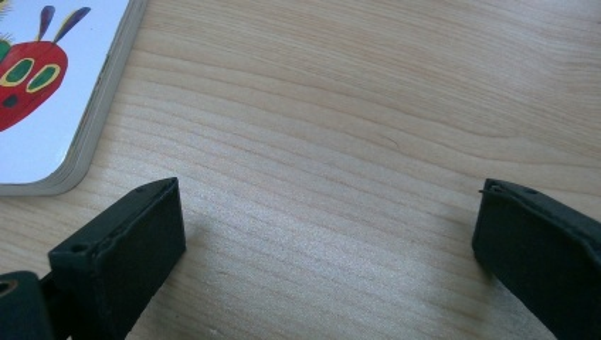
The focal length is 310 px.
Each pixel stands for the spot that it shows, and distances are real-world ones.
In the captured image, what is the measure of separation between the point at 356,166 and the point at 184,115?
6.8 centimetres

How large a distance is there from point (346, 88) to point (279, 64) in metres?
0.030

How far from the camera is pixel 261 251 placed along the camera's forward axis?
0.096 meters

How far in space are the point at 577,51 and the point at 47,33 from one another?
22.4 cm

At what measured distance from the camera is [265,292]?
0.091 m

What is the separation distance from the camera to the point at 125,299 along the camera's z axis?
0.202ft

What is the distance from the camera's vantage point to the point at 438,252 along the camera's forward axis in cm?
9.6

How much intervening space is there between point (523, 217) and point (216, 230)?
83 millimetres

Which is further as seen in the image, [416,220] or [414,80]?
[414,80]

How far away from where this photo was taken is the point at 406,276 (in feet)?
0.304

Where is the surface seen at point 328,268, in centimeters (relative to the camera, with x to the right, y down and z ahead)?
(0.9, 3.0, 9.4)

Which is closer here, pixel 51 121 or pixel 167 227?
pixel 167 227

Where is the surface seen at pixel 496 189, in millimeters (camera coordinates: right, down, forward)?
(48, 5, 75)

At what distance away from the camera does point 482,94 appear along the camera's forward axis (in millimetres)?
123

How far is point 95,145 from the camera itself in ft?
0.370

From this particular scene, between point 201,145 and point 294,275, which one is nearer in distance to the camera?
point 294,275

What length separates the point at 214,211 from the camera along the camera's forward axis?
102 mm

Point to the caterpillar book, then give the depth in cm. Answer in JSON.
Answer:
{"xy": [48, 91], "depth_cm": 11.1}
